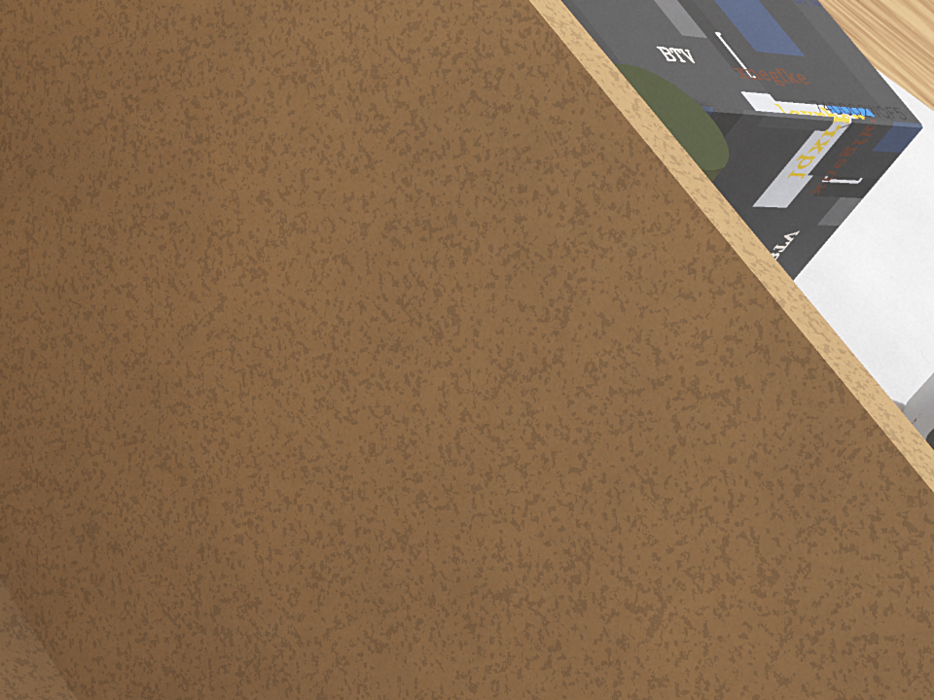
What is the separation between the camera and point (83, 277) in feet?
1.797

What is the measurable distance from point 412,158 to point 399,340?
3.1cm

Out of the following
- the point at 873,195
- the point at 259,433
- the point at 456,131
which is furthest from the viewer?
the point at 873,195

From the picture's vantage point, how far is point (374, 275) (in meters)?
0.501

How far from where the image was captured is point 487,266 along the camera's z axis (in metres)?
0.485

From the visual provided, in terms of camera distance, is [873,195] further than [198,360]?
Yes

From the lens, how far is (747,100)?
2.517 feet

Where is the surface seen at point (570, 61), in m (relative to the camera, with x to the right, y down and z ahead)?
(0.017, -0.046, 0.472)

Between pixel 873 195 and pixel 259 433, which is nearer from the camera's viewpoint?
pixel 259 433

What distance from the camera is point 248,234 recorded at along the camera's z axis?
1.705ft

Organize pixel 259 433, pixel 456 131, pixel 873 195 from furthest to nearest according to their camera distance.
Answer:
pixel 873 195
pixel 259 433
pixel 456 131

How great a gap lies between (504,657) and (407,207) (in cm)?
7.7

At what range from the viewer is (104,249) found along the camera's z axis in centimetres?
54.4

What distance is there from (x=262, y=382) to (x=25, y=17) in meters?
0.089

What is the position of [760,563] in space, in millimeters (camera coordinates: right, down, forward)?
(45, 33, 453)

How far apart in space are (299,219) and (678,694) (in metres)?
0.110

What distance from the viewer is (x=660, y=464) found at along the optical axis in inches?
18.30

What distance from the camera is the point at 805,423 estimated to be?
1.466 feet

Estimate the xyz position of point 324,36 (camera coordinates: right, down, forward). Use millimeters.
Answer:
(-24, -54, 506)

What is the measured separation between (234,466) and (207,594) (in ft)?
0.081

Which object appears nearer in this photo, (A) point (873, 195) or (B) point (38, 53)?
(B) point (38, 53)

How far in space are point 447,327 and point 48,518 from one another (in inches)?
4.19

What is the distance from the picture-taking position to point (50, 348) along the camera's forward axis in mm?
554
